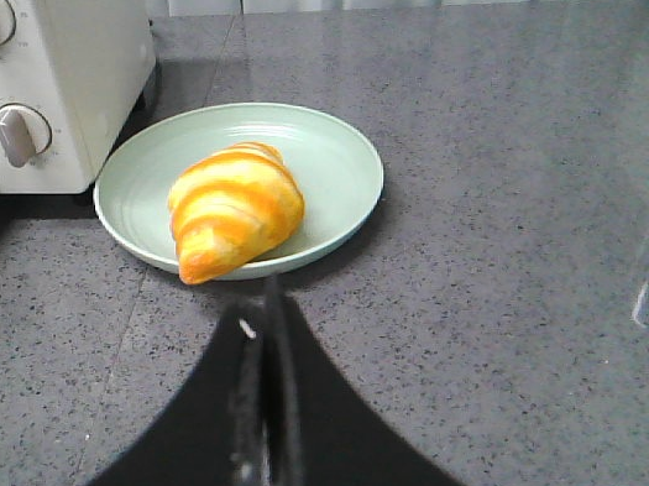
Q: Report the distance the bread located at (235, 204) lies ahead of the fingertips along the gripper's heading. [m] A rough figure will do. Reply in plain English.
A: Counting only the direction the gripper points, the bread located at (235, 204) is ahead of the jaw tips by 0.21 m.
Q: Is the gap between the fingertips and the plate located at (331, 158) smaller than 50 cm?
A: Yes
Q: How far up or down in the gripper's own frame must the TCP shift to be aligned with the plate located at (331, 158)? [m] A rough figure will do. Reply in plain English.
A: The up/down move of the end effector in its own frame that lines it up with the plate located at (331, 158) is 0.07 m down.
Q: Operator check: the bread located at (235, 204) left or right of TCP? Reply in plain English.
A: Relative to the gripper, the bread located at (235, 204) is on the left.
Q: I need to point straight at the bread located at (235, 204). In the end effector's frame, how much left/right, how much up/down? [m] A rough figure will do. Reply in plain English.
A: Aligning the claw with the bread located at (235, 204) in the end effector's frame takes 0.01 m left and 0.06 m down.
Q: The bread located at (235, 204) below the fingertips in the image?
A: No.
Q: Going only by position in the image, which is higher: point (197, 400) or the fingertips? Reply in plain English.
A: In the image, the fingertips appear higher than point (197, 400).
